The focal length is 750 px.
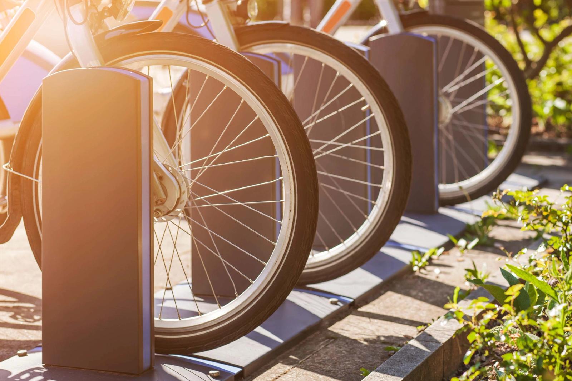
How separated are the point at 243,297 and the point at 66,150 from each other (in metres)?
0.69

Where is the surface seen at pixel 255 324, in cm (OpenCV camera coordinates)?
(-9, 40, 226)

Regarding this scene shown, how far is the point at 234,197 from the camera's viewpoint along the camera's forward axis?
2914 millimetres

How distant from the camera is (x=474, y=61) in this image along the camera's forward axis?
526 cm

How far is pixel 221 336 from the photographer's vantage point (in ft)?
7.45

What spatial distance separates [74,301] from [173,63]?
766 mm

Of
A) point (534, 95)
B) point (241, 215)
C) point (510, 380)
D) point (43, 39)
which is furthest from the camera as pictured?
point (534, 95)

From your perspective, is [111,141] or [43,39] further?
[43,39]

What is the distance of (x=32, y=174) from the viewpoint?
7.79 ft

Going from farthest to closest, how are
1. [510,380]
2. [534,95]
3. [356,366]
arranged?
1. [534,95]
2. [356,366]
3. [510,380]

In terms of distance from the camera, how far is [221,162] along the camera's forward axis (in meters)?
2.92

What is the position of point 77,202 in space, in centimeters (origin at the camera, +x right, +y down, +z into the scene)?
(-59, 3, 212)

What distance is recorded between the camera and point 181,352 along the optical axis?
91.4 inches

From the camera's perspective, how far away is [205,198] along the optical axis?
2939 mm

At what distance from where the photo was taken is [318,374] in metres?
2.40

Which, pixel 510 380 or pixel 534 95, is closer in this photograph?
pixel 510 380

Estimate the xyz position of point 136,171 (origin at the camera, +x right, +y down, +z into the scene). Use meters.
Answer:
(-0.41, -0.05, 2.04)

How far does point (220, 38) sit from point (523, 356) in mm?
1712

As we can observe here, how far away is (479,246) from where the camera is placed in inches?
159

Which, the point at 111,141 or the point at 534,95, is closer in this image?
the point at 111,141

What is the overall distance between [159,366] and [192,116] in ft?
3.57

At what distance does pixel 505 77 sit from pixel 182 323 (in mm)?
2748

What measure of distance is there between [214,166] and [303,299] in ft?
2.45
